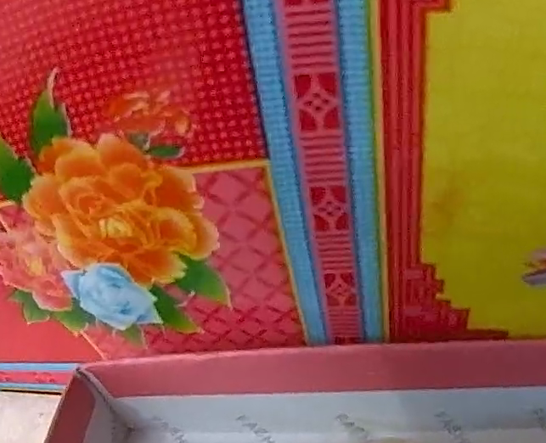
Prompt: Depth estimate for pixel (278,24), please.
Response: 7.5 cm

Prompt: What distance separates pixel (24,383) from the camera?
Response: 16.3 cm

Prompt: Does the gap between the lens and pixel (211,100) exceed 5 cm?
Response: yes

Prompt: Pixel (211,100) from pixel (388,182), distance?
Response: 3.4 cm

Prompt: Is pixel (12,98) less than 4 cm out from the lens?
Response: no

